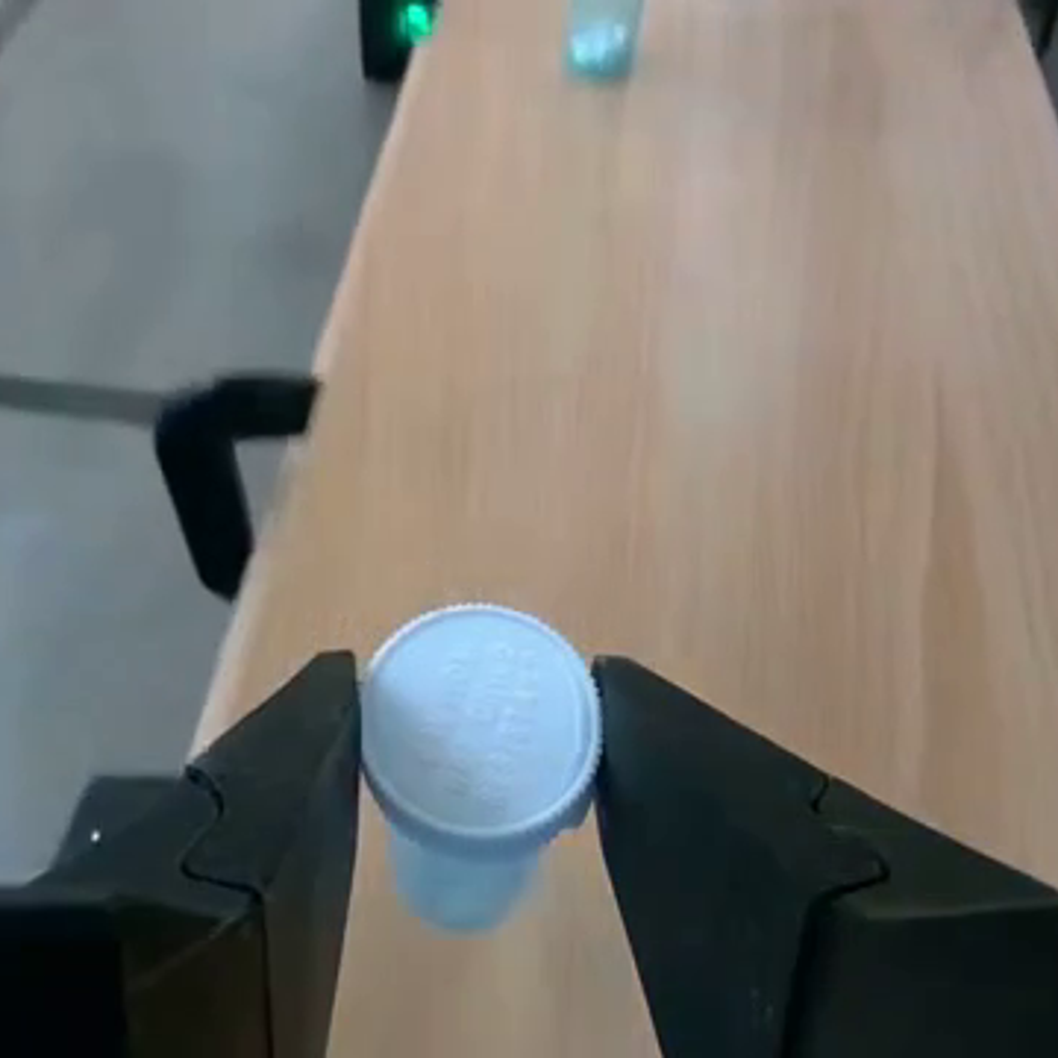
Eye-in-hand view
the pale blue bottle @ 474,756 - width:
22 millimeters.
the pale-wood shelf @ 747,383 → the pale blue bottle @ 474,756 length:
160 millimeters.
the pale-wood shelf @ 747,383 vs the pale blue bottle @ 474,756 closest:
The pale blue bottle.
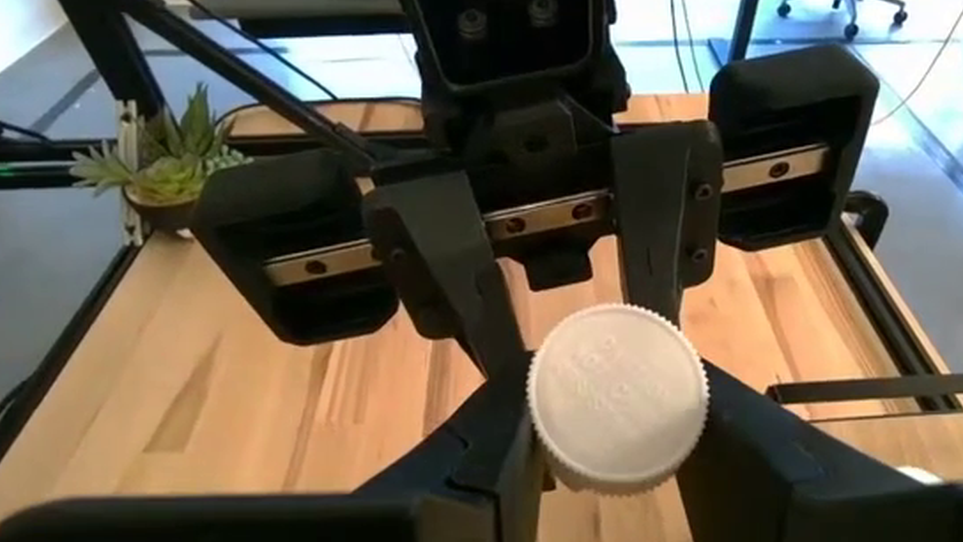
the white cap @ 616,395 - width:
26 millimeters.
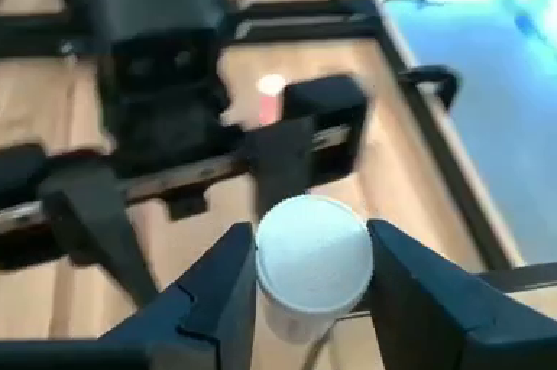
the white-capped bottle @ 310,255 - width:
24 millimeters.
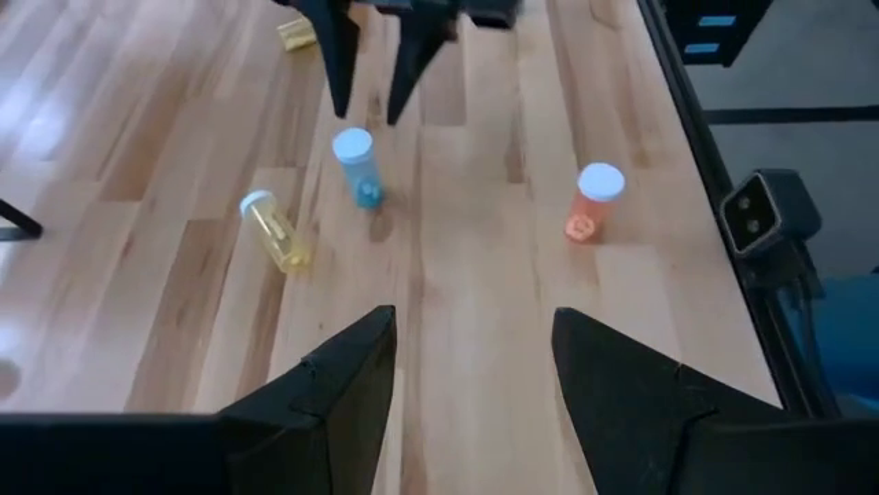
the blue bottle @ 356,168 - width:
22 millimeters.
